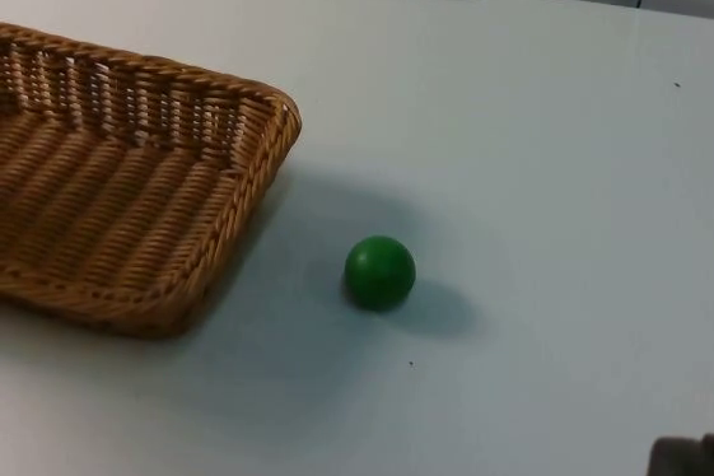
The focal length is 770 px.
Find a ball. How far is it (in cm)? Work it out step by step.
Position in the image: (379, 270)
Opposite edges: (379, 236), (379, 311)
Size in pixels = 311 − 236 = 75 px
Actual size ≈ 4.7 cm
Distance from the camera = focal length × actual size / size in pixels = 770 × 4.7 / 75 = 48.3 cm
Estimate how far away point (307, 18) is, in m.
0.711
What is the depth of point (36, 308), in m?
0.479
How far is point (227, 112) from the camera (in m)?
0.535
